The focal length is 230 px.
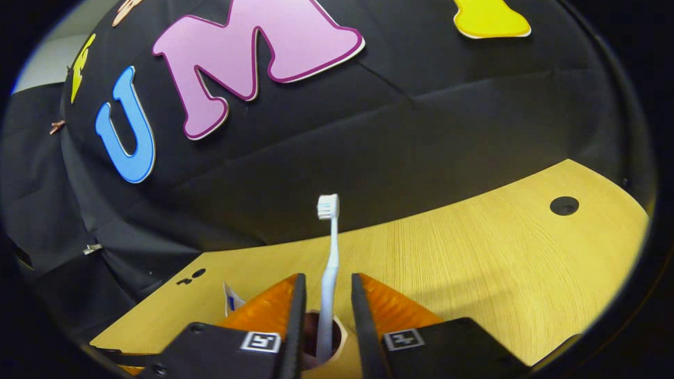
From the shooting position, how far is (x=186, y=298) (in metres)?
0.38

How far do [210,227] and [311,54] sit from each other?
0.50 meters

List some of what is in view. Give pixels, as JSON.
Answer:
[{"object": "white toothbrush", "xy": [328, 273]}]

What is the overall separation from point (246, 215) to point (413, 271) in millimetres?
353

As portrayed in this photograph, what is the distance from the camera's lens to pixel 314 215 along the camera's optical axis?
16.59 inches

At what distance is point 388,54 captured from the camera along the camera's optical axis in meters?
0.24

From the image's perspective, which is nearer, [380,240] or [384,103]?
[384,103]

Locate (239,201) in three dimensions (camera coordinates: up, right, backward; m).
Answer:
(-0.029, -0.197, -0.423)

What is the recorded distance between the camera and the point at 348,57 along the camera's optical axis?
0.25 metres

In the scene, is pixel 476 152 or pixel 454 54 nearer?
pixel 454 54

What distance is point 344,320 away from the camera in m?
0.22

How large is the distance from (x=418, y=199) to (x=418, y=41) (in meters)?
0.29

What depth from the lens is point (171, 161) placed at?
380 millimetres

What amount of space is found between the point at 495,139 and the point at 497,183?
0.10 metres

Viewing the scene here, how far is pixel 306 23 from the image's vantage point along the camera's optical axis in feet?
0.73

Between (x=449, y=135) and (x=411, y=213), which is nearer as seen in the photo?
(x=449, y=135)

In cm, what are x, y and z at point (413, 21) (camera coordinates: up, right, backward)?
(25.7, 11.1, -20.4)

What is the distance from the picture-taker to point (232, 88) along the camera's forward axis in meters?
0.29
